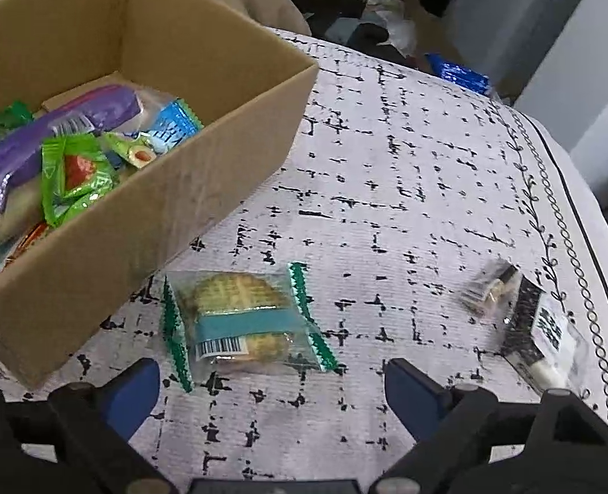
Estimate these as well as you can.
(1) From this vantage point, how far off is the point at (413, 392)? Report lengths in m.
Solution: 0.119
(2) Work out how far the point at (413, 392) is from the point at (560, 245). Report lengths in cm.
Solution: 29.4
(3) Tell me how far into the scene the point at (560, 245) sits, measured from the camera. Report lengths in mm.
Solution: 332
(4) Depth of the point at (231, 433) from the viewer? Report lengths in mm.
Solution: 180
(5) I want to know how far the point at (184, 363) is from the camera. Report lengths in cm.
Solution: 18.5
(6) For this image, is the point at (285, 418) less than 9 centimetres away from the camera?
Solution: no
